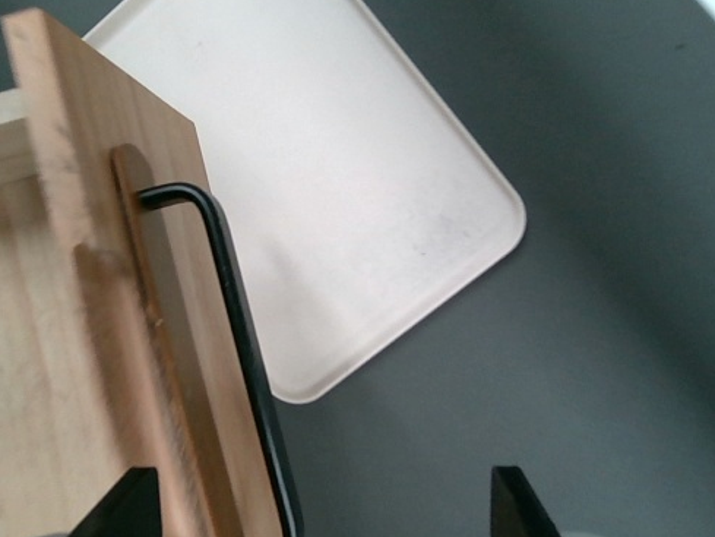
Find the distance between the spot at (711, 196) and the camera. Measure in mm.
459 millimeters
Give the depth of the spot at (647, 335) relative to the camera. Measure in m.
0.466 meters
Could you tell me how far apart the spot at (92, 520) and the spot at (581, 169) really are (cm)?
45.1 centimeters
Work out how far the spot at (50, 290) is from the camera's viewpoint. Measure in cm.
28.1 centimeters
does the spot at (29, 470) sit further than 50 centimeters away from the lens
No
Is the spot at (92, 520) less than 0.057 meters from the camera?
No
